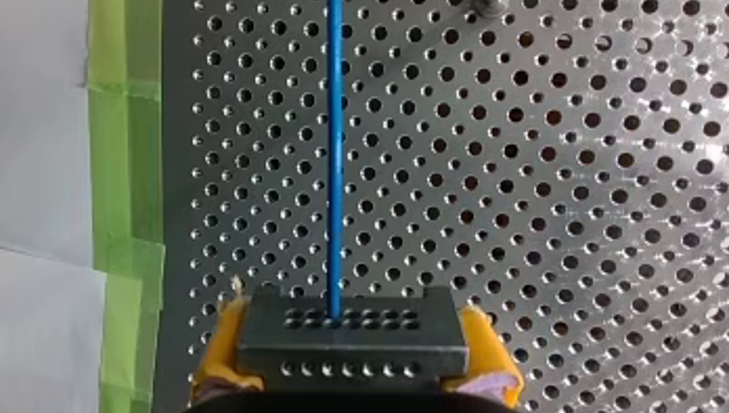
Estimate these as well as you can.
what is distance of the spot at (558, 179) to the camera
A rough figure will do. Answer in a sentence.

It's 360mm away.

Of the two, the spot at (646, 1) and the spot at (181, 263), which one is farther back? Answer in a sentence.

I'd go with the spot at (181, 263).

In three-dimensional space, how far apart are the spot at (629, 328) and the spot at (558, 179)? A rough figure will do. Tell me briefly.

95mm or so.

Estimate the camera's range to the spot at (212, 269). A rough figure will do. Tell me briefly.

Depth: 407mm.

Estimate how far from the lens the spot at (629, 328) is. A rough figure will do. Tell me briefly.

Close to 366mm.

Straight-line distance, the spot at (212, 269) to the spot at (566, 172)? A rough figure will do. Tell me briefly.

Best guess: 226mm.

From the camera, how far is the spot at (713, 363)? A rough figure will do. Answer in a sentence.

It's 360mm away.

